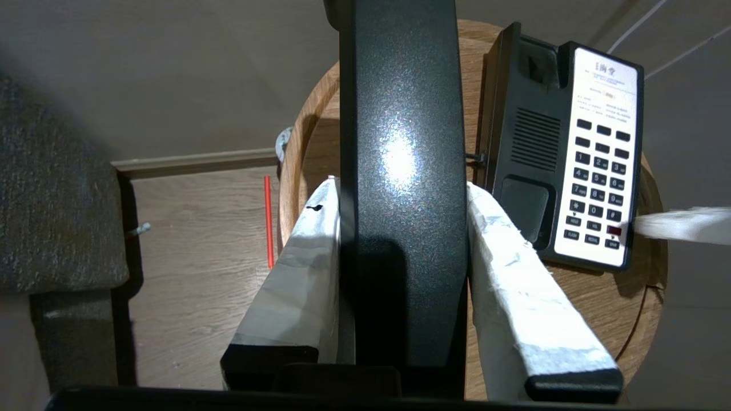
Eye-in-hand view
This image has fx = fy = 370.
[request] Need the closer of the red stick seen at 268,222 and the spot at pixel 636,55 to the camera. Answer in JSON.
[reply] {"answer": "spot at pixel 636,55"}
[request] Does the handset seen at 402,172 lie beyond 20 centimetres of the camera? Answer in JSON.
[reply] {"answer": false}
